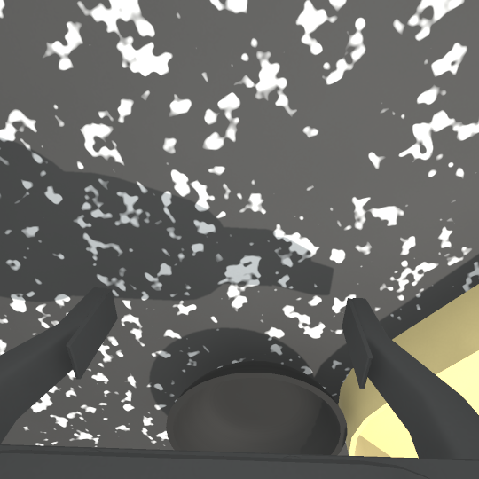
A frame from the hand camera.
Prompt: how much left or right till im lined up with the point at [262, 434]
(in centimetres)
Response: 1.1 cm right or so.

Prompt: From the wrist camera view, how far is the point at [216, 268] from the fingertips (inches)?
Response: It measures 0.7 in.

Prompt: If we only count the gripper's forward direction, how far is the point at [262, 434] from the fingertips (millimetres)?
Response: The point at [262, 434]: 12 mm.

